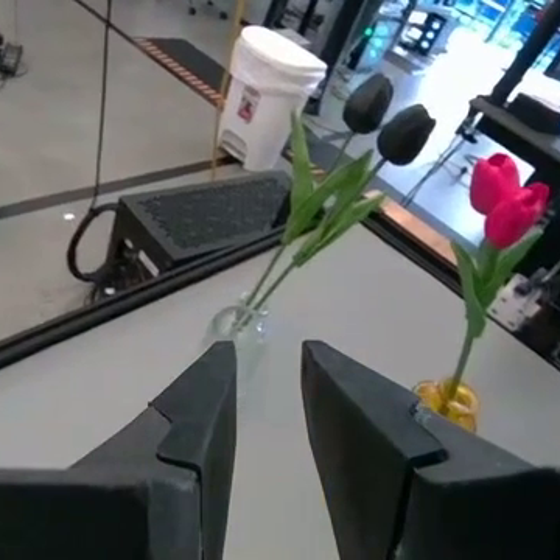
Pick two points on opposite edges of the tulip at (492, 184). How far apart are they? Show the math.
True size ≈ 3.2 cm
Edge pixels: (476, 165), (504, 197)
Size in the image = sqrt((504 - 476)^2 + (197 - 165)^2) = 43 px
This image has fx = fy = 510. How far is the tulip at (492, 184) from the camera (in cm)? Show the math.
Depth = focal length * true size / size in the image = 510 * 3.2 / 43 = 38.0 cm
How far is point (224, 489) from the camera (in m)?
0.079
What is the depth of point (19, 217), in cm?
190.9
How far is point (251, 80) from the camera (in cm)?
241.9
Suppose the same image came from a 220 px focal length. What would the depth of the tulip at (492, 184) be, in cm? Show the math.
Depth = focal length * true size / size in the image = 220 * 3.2 / 43 = 16.4 cm
